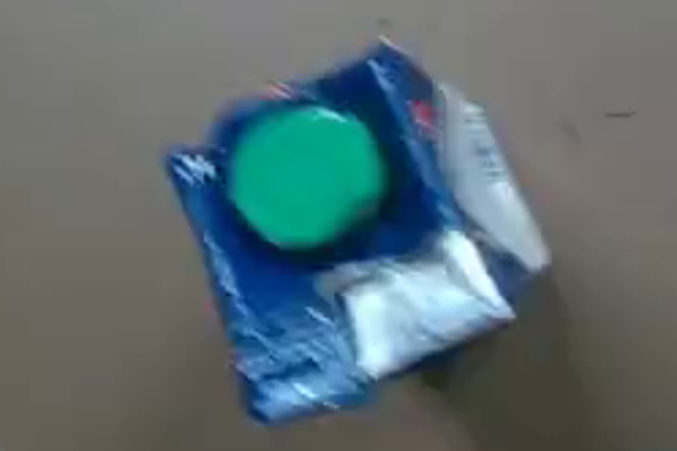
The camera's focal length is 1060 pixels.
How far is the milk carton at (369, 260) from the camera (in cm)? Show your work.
Physical size ~ 7.2 cm
Edges: (297, 83), (413, 368)
Size in pixels = sqrt((413 - 297)**2 + (368 - 83)**2) = 308 px
Depth = focal length * physical size / size in pixels = 1060 * 7.2 / 308 = 24.8 cm
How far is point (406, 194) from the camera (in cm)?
24.3
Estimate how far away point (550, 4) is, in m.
0.43
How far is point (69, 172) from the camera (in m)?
0.45
